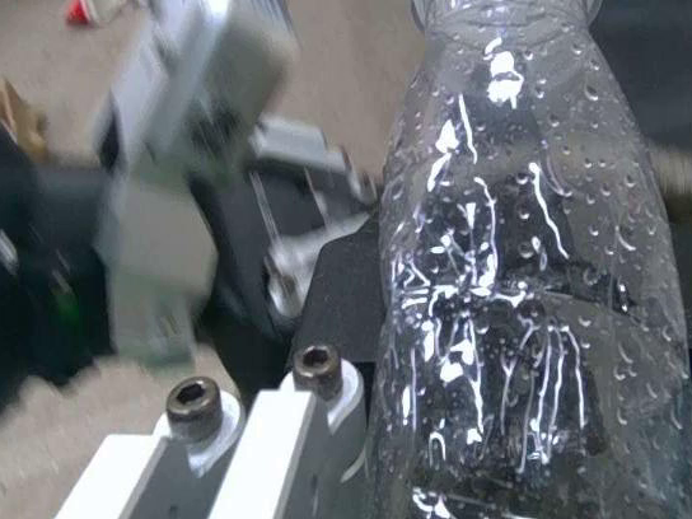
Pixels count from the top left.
How far is the red-and-white packet at pixel <96, 0> from where the picture was taken?
a. 65.3 cm
b. 301.8 cm
c. 30.4 cm
d. 140.4 cm
Answer: d
Distance from the red-and-white packet at pixel <96, 0> to the spot at pixel <325, 96>?
a. 66.6 cm
b. 33.8 cm
Answer: a
Tell me the distance between the camera and the spot at pixel <678, 9>.
a. 100.2 cm
b. 51.2 cm
Answer: b
how far is the spot at pixel <664, 126> from the spot at pixel <27, 117> in real life
a. 101.6 cm
b. 46.3 cm
Answer: a
In the actual world, the spot at pixel <66, 20> is how far from the spot at pixel <379, 145>?
a. 40.4 cm
b. 83.3 cm
Answer: b
Who's closer to the camera, the spot at pixel <664, 126> or the spot at pixel <66, 20>?
a. the spot at pixel <66, 20>
b. the spot at pixel <664, 126>
Answer: b
Depth estimate for the spot at pixel <4, 463>, please.
a. 139.2 cm
b. 71.0 cm
Answer: b
